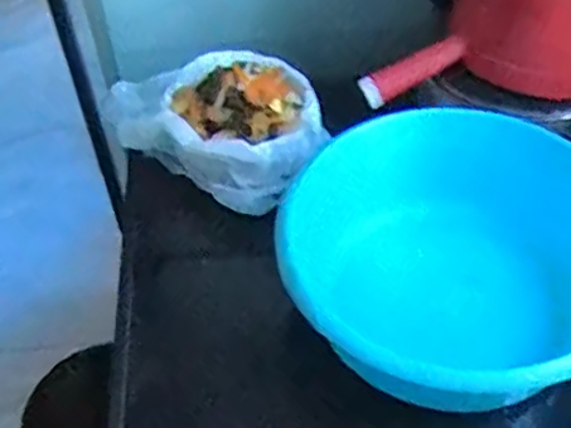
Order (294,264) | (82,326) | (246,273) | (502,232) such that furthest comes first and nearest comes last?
(82,326) > (246,273) > (502,232) > (294,264)

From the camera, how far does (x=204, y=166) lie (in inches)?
32.27

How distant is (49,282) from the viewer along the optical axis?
1.931 meters

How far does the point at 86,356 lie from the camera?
1281mm

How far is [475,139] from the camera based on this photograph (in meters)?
0.744

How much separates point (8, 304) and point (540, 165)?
149.9cm

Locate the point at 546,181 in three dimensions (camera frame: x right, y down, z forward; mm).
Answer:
(258, -32, 753)

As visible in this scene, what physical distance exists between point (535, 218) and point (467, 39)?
0.197 m

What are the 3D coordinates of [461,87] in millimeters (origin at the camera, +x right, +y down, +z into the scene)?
(190, -137, 818)

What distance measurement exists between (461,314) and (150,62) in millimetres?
612

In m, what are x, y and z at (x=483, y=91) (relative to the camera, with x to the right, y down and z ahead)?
(0.213, -0.133, 0.818)

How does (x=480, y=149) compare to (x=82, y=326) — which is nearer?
(x=480, y=149)

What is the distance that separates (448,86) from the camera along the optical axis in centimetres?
81.9

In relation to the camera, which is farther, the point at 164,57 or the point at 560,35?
the point at 164,57

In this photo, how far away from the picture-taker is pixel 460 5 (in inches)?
32.54

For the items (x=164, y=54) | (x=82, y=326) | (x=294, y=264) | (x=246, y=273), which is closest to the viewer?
(x=294, y=264)

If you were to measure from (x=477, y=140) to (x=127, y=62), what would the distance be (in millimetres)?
549

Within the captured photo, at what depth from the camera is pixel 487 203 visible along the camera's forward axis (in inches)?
29.96

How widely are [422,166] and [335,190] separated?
9.3 centimetres

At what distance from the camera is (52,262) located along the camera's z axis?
1.954 metres

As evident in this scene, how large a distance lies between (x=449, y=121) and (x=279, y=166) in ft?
0.608

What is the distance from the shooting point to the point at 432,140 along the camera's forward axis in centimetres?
74.2

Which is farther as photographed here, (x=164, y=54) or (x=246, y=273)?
(x=164, y=54)
